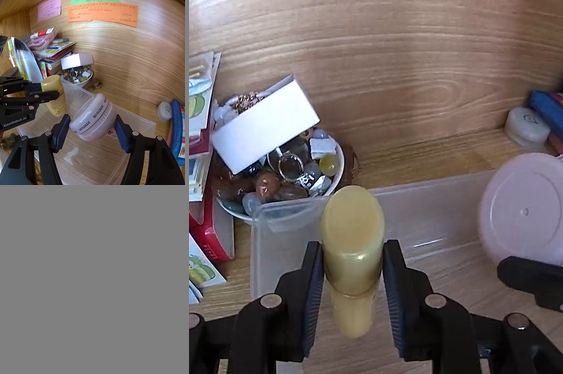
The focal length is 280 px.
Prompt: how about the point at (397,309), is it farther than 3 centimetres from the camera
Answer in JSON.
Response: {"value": true}

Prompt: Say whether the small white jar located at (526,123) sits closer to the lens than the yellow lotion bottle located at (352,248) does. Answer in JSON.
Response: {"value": false}

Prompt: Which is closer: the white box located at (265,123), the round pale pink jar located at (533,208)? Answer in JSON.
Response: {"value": "round pale pink jar"}

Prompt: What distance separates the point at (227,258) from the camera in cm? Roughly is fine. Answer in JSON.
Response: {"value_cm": 19}

